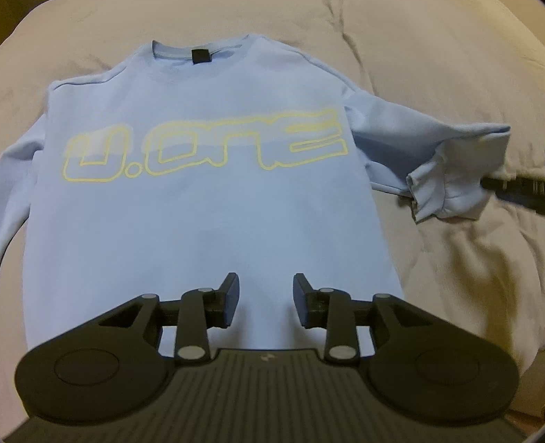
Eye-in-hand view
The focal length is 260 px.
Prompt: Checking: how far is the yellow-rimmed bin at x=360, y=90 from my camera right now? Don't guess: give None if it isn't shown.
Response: None

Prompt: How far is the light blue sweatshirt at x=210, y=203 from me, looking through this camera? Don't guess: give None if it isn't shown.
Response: 228 mm

